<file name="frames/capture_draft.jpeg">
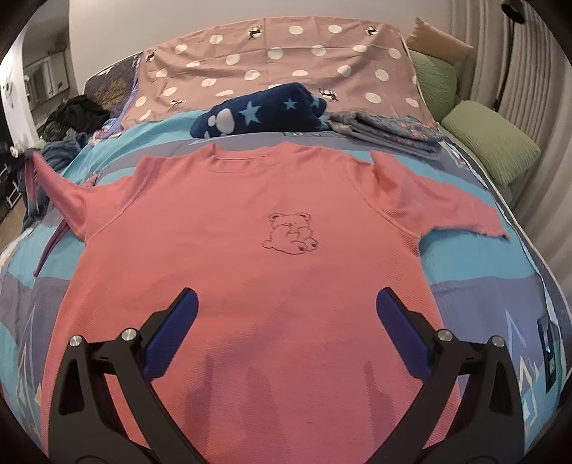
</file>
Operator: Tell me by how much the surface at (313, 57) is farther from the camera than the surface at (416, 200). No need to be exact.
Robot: 54 cm
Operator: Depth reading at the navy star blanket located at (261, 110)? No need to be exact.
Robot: 42 cm
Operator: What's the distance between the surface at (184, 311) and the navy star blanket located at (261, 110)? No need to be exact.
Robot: 44 cm
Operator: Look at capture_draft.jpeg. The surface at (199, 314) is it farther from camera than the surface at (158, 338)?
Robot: Yes
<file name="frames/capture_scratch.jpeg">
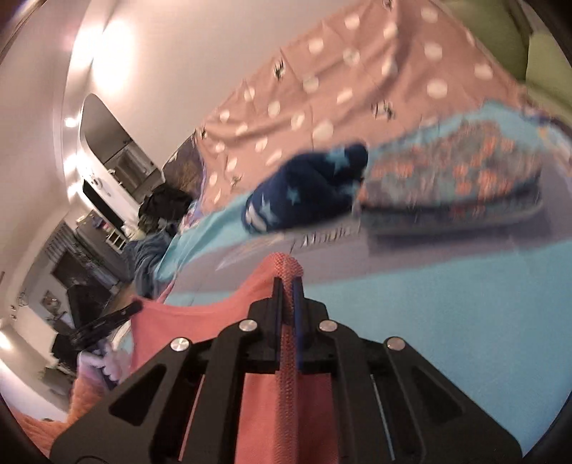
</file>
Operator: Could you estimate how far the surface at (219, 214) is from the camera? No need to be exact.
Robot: 70 cm
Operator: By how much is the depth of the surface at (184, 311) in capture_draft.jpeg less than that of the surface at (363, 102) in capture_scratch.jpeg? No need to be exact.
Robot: 48 cm
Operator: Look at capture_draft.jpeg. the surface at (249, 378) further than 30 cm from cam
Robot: No
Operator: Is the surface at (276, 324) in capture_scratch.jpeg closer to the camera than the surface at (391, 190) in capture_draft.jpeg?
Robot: Yes
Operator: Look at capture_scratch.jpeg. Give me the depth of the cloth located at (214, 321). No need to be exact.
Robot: 20 cm
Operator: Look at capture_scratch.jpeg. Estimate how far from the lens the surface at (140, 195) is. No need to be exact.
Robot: 298 cm
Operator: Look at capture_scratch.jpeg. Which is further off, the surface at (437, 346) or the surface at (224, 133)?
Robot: The surface at (224, 133)
